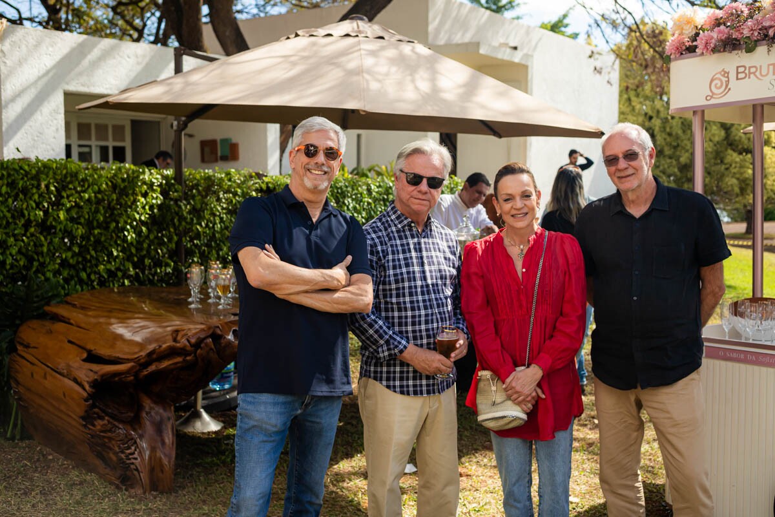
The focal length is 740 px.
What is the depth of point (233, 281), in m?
5.004
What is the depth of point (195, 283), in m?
4.895
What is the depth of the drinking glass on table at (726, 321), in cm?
406.6
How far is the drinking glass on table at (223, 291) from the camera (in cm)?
472.7
